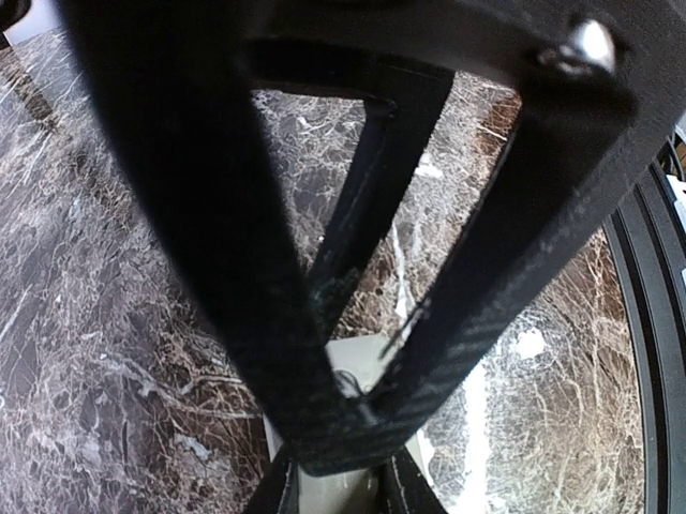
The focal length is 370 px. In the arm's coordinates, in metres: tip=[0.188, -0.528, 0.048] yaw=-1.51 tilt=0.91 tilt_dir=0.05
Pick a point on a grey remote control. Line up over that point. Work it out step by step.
Grey remote control: at (359, 359)
Where the gripper would land: (342, 453)
Offset right in the picture ~ 0.007 m
Offset up in the picture ~ 0.033 m
Picture right, in the arm's axes = (cos(yaw), sin(yaw)) = (cos(-1.51), sin(-1.51)) = (0.061, -0.998)
Picture up, in the arm's axes = (-sin(yaw), cos(yaw)) = (0.998, 0.061)
Move = offset right * picture right + offset up * picture up = 0.007 * (0.061, -0.998) + 0.033 * (0.998, 0.061) = (0.033, -0.005) m
New position = tip + move = (0.188, -0.528) + (0.033, -0.005) = (0.221, -0.533) m
Distance to move = sqrt(0.033**2 + (-0.005)**2) = 0.033 m
Already lined up (within 0.02 m)? 0.033 >= 0.02, so no
